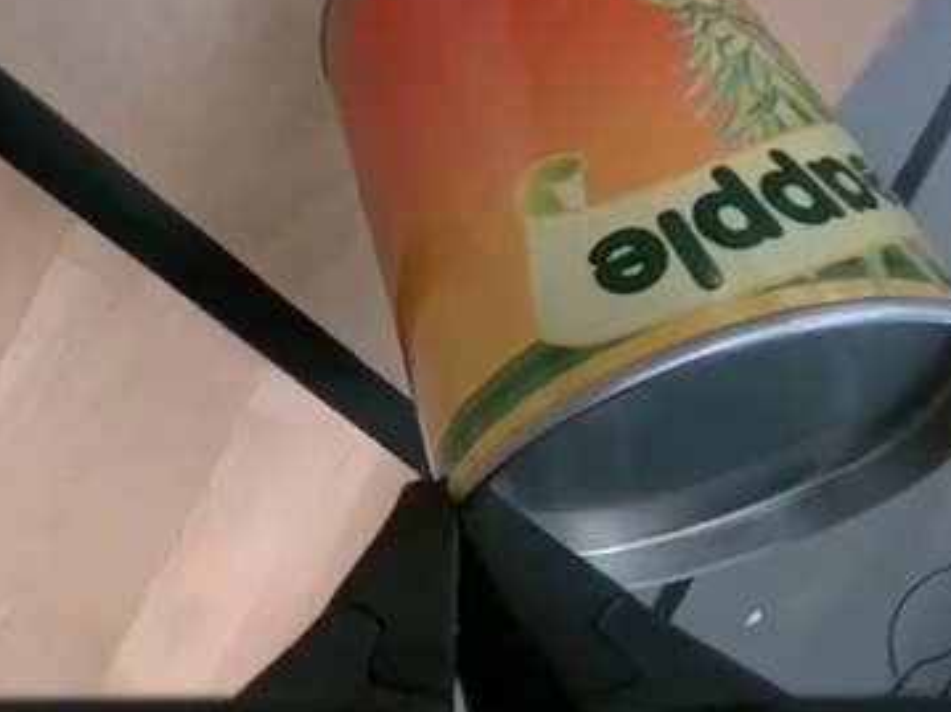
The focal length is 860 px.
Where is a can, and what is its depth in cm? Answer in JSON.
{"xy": [658, 194], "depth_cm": 9.8}
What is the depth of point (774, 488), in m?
0.137
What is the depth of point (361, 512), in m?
0.394
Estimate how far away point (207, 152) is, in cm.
31.9
